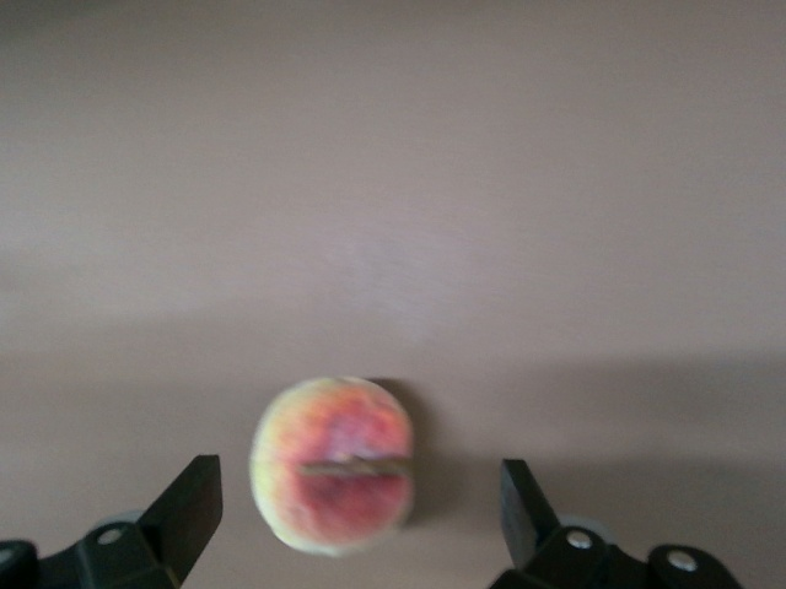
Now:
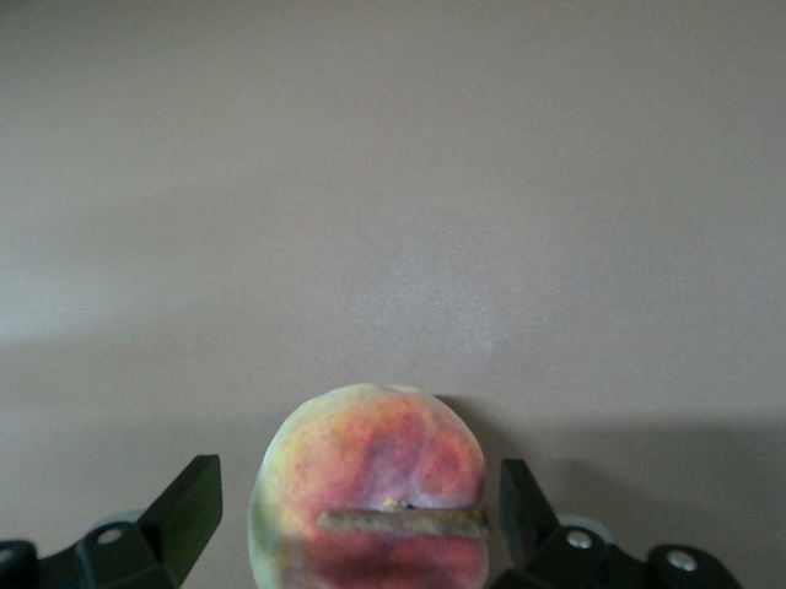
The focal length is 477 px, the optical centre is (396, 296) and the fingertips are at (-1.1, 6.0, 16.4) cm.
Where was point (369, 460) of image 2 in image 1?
[329, 431]
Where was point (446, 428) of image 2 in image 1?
[382, 407]
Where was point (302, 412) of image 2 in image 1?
[282, 400]
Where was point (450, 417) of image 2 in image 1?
[386, 399]
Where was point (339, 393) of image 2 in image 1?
[308, 385]
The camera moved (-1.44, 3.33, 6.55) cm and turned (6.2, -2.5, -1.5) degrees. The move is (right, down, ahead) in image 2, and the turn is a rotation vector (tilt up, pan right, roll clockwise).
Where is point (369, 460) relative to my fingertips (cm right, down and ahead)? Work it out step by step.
Match in image 1: (329, 431)
Lens distortion: small
With the camera's turn undone = (329, 431) rotated by (-6.2, 2.5, 1.5) degrees = (344, 486)
Parallax in y = 486 − 460 = 26 px
Pixels from centre = 486 − 296 = 190 px
Depth = (focal length × move down − pixels from centre × move ahead) ÷ parallax = (477 × 3.33 − 190 × 6.55) ÷ 26 = (1588.41 − 1244.5) ÷ 26 = 343.91 ÷ 26 = 13.2 cm
Right of the camera = (x − centre x) × depth ÷ focal length = (369 − 396) × 13.2 ÷ 477 = -0.7 cm
Down from the camera = (y − centre y) × depth ÷ focal length = (460 − 296) × 13.2 ÷ 477 = 4.5 cm
Offset = (right, down, depth) − fingertips = (-0.7, 4.5, 13.2) − (-1.1, 6.0, 16.4) = (0.4, -1.5, -3.2) cm
If I closed now, would that point be between the fingertips? maybe
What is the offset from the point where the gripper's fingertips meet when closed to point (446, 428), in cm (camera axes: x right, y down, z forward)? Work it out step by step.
Match in image 1: (382, 407)
Lens distortion: small
With the camera's turn undone = (382, 407) rotated by (-6.2, 2.5, 1.5) degrees = (399, 463)
Parallax in x = 399 − 446 = -47 px
Pixels from centre = 399 − 396 = 3 px
Depth = (focal length × move right − pixels from centre × move ahead) ÷ parallax = (477 × (-1.44) − 3 × 6.55) ÷ (-47) = (-686.88 − 19.65) ÷ (-47) = -706.53 ÷ (-47) = 15.0 cm
Right of the camera = (x − centre x) × depth ÷ focal length = (446 − 396) × 15.0 ÷ 477 = 1.6 cm
Down from the camera = (y − centre y) × depth ÷ focal length = (428 − 296) × 15.0 ÷ 477 = 4.2 cm
Offset = (right, down, depth) − fingertips = (1.6, 4.2, 15.0) − (-1.1, 6.0, 16.4) = (2.7, -1.8, -1.4) cm
If I closed now, would that point be between the fingertips? no
